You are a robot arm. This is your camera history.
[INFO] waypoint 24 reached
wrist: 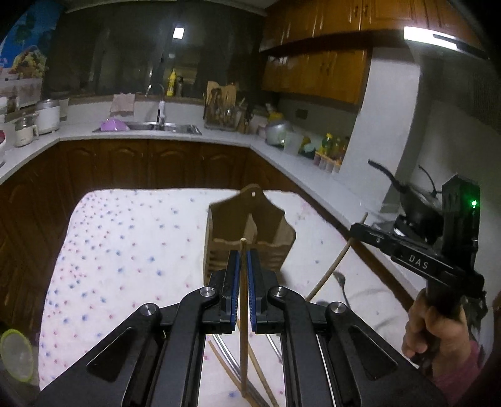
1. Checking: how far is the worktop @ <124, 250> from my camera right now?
0.354 m.
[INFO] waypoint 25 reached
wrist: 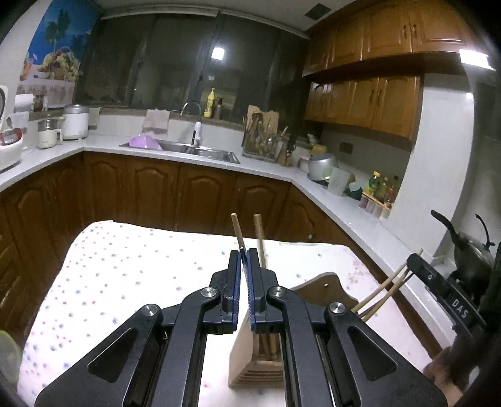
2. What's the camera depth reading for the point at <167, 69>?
1.378 m.
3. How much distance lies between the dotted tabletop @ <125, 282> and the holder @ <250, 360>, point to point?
0.275 m.
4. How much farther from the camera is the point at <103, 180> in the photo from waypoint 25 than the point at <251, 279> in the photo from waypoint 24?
0.934 m.
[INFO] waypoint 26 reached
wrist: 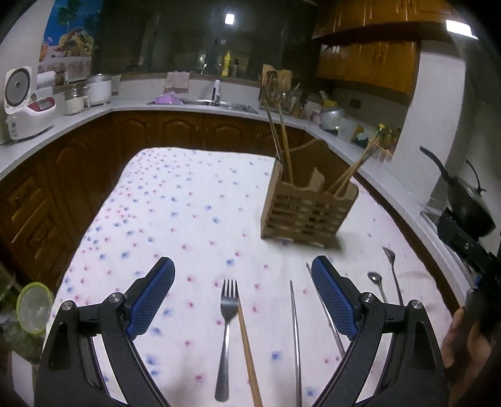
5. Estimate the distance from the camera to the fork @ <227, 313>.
0.220 m.
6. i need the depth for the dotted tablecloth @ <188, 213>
0.365 m.
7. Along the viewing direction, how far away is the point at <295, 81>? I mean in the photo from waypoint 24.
1.235 m.
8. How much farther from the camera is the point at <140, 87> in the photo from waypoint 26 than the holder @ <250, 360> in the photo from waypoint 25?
1.268 m.
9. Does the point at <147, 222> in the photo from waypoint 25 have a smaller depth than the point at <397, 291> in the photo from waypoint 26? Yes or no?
No.
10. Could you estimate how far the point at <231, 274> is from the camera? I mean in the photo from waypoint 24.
0.095 m.
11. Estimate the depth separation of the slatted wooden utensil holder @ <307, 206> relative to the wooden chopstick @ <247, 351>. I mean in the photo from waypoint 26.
0.123 m.
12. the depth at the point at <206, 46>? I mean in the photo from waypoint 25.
1.345 m.
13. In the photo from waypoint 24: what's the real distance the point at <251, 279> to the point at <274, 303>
0.020 m.
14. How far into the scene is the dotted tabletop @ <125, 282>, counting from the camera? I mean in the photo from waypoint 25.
0.291 m.
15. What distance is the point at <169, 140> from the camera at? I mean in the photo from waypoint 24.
1.155 m.
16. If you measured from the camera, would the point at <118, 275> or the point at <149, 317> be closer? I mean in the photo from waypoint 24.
The point at <149, 317>.
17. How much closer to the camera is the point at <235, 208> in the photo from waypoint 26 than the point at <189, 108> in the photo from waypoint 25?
1.074 m.
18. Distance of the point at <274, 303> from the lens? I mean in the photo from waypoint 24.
0.075 m.
